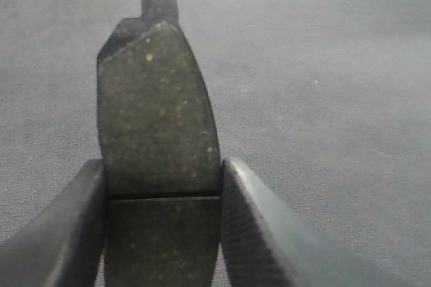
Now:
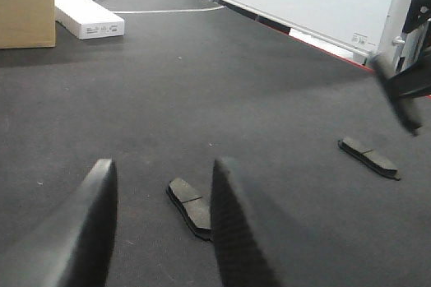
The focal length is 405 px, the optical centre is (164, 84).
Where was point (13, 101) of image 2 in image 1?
[114, 11]
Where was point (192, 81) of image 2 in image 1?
[302, 9]
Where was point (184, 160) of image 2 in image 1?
[285, 95]
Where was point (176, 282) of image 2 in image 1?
hidden
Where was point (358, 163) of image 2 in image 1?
out of view
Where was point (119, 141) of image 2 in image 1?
[216, 65]
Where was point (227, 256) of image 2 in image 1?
on the gripper
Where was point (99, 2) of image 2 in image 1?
out of view
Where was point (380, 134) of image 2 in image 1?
out of view
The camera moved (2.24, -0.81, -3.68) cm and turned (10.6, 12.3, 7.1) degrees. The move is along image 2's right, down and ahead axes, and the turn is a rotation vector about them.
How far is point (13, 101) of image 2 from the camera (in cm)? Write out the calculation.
Match in image 1: (114, 11)
Lens distortion: small
Corrected for the turn = (114, 11) rotated by (-10.6, -12.3, -7.1) degrees = (19, 97)
Parallax in x = 19 − 13 = 6 px, too small to triangulate
Depth ≈ 77.1 cm
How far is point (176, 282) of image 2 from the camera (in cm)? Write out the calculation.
Match in image 1: hidden, so can't triangulate
Depth ≈ 42.9 cm
